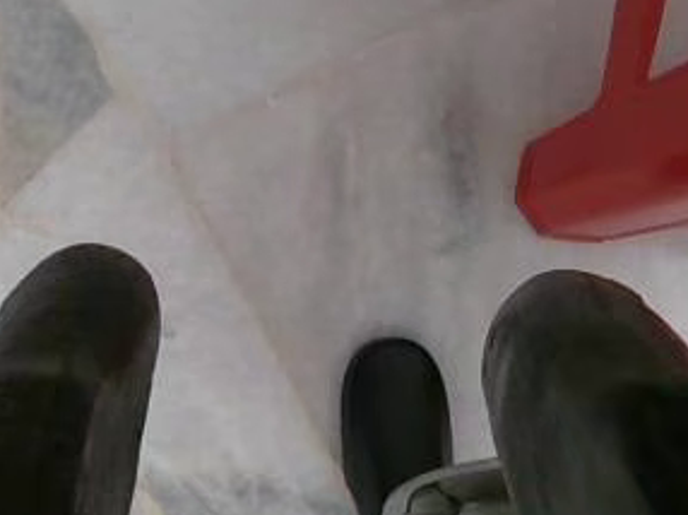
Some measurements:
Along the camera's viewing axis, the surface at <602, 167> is 0.57 m out.
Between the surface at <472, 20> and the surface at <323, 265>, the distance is 0.20 m.
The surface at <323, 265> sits 0.67 m from the camera.
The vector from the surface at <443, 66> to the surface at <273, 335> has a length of 0.22 m.
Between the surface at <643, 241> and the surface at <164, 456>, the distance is 0.36 m.
